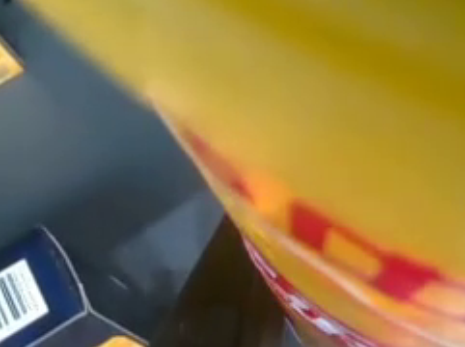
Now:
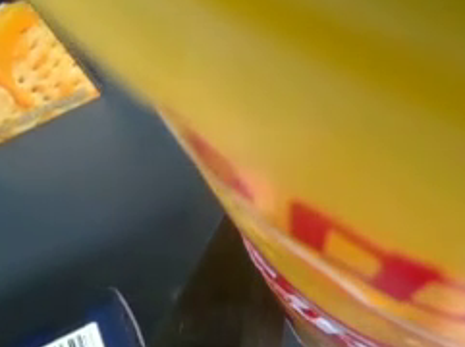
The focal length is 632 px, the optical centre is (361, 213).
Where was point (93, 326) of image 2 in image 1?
[22, 263]
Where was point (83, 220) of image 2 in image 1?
[17, 195]
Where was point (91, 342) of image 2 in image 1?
[21, 277]
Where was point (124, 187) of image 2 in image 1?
[56, 158]
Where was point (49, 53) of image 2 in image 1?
out of view
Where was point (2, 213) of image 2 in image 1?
out of view
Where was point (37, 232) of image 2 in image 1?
out of view
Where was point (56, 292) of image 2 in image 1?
out of view
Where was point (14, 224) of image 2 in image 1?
out of view
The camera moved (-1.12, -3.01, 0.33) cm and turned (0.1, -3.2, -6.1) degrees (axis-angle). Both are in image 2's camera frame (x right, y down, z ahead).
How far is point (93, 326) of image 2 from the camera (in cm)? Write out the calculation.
In image 1: (22, 263)
Lens distortion: small
Without the rotation = (22, 263) rotated by (-0.1, 3.2, 6.1) degrees = (63, 229)
Disparity in y = 229 - 326 = -97 px
Pixels from centre = 229 - 213 = 16 px
Depth = (focal length * move down - pixels from centre * move ahead) / disparity = (632 * (-3.01) - 16 * 0.33) / (-97) = (-1902.32 - 5.28) / (-97) = -1907.6 / (-97) = 19.7 cm
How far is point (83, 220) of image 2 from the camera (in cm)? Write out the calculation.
In image 1: (17, 195)
Lens distortion: small
Without the rotation = (17, 195) rotated by (-0.1, 3.2, 6.1) degrees = (65, 163)
Disparity in y = 163 - 220 = -57 px
Pixels from centre = 163 - 213 = -50 px
Depth = (focal length * move down - pixels from centre * move ahead) / disparity = (632 * (-3.01) - (-50) * 0.33) / (-57) = (-1902.32 - (-16.5)) / (-57) = -1885.82 / (-57) = 33.1 cm
